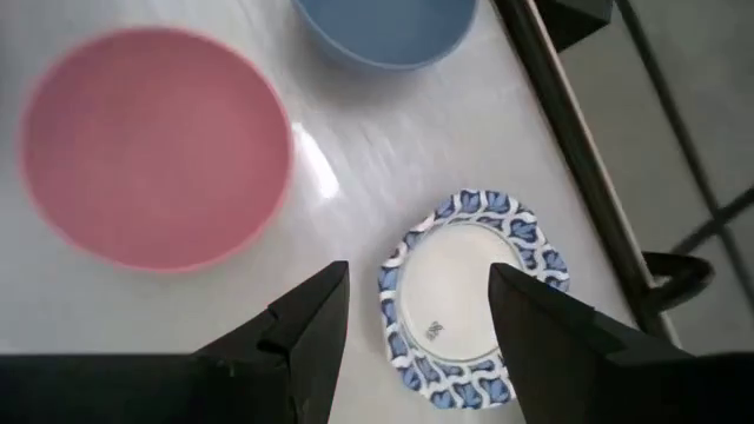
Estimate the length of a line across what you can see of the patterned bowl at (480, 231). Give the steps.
Physical size ≈ 19.3 cm
Opposite edges: (418, 392), (512, 198)
Size in the image = √((512 − 418)² + (392 − 198)²) = 216 px
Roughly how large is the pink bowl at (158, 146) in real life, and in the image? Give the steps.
Physical size ≈ 15.1 cm
Opposite edges: (113, 259), (201, 37)
Size in the image = √((201 − 113)² + (259 − 37)²) = 239 px
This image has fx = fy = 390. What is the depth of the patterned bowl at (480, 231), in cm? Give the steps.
Distance from the camera = focal length × physical size / size in the image = 390 × 19.3 / 216 = 34.8 cm
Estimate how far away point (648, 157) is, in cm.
148.0
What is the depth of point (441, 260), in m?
0.36
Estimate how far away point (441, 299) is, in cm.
36.2
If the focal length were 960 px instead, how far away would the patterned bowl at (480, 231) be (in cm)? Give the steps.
Distance from the camera = focal length × physical size / size in the image = 960 × 19.3 / 216 = 85.8 cm
